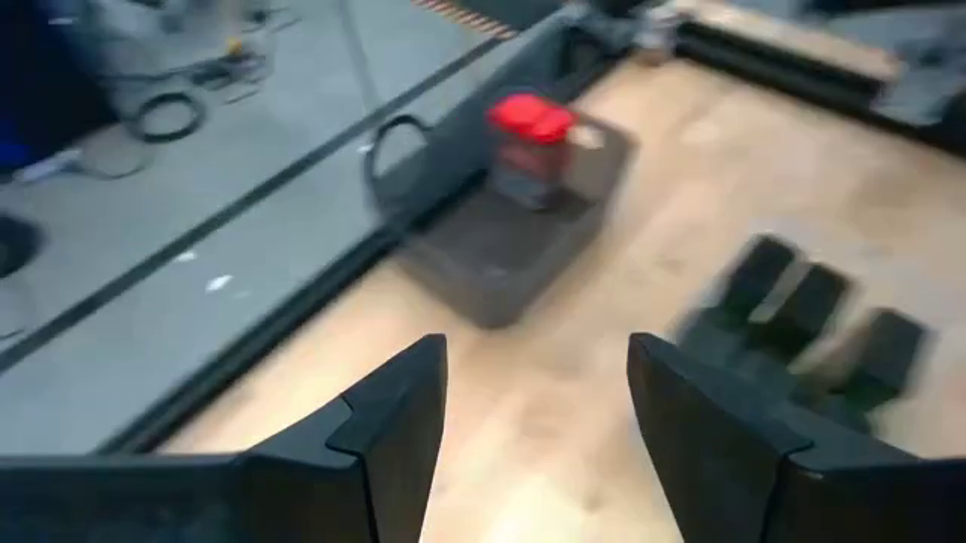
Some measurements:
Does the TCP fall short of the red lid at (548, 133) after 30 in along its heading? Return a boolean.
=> False
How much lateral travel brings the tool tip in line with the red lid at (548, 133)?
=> 40 mm to the right.
